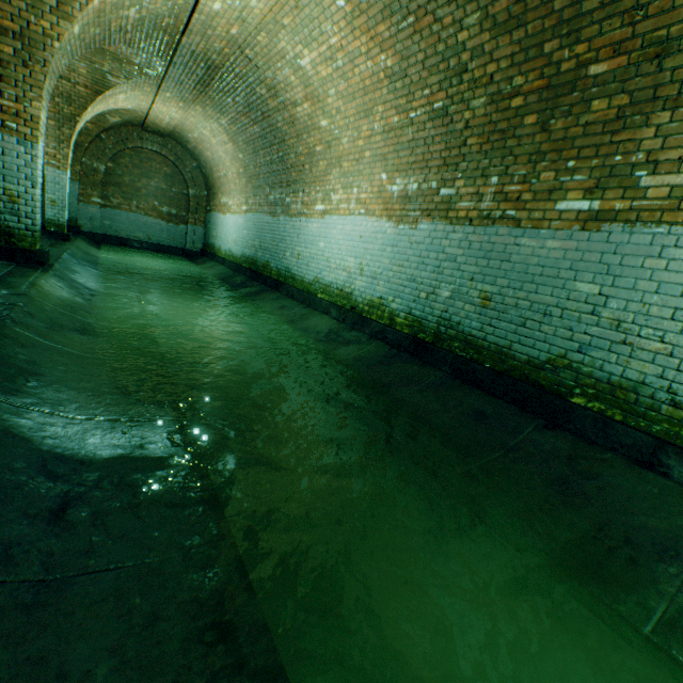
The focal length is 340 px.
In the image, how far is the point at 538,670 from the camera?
152 centimetres

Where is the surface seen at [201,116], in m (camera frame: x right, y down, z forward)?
(-4.17, -6.68, 10.15)

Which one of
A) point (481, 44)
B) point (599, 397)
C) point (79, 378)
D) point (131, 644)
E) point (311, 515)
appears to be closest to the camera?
point (131, 644)

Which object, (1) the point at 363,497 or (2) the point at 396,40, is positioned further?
(2) the point at 396,40

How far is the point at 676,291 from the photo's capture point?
2695 millimetres

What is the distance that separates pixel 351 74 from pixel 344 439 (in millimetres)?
5363

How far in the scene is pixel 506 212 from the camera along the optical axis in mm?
3842

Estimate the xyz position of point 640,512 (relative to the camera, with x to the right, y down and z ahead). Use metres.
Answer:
(2.11, 1.21, 2.41)

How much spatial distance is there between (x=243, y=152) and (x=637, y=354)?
10.5 metres

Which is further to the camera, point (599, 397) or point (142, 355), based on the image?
point (142, 355)

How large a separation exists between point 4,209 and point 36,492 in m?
5.76

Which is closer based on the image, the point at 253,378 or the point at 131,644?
the point at 131,644

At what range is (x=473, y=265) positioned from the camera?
418 centimetres

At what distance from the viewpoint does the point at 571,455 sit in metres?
2.92

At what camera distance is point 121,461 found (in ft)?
6.62

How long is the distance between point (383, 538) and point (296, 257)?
691cm

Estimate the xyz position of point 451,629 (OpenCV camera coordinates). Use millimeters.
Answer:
(523, 1363, 1618)

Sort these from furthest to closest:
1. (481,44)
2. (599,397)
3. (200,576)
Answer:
(481,44) → (599,397) → (200,576)

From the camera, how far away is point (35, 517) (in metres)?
1.47

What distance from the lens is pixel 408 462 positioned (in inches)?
117

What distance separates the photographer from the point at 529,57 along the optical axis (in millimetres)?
3340

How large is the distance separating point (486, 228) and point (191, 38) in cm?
627

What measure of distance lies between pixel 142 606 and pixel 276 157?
9.15 m
